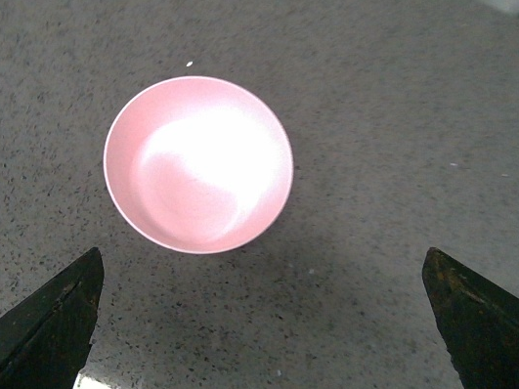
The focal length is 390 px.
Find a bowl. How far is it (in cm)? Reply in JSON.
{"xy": [199, 163], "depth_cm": 29.2}
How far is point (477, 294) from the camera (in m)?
0.081
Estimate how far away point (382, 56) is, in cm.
36.1
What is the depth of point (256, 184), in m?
0.284
